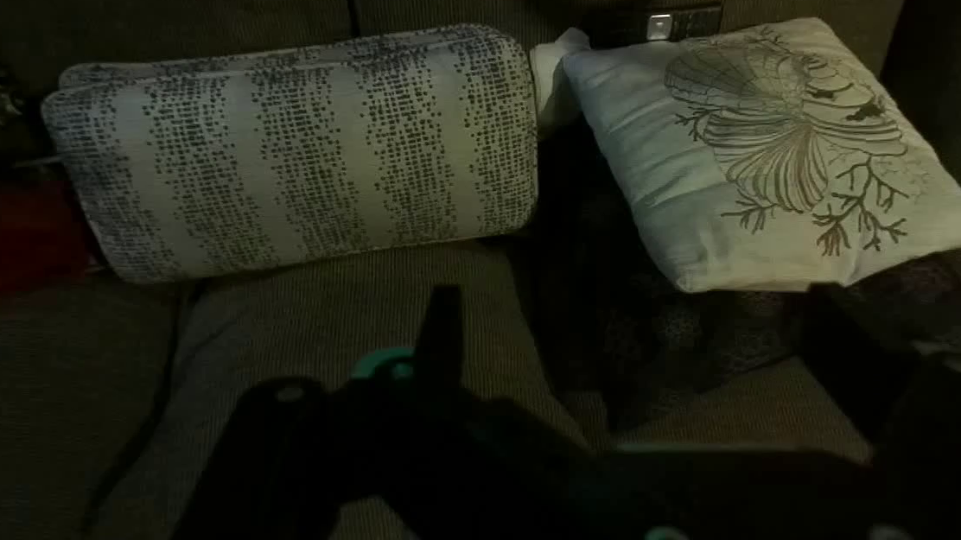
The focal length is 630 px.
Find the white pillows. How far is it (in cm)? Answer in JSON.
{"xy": [332, 151], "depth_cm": 75.8}
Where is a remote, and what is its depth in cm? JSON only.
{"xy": [703, 22], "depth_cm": 92.0}
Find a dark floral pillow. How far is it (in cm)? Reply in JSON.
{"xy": [677, 349], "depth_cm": 76.6}
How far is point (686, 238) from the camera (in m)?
0.676
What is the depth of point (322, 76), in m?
0.764
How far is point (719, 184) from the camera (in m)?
0.707
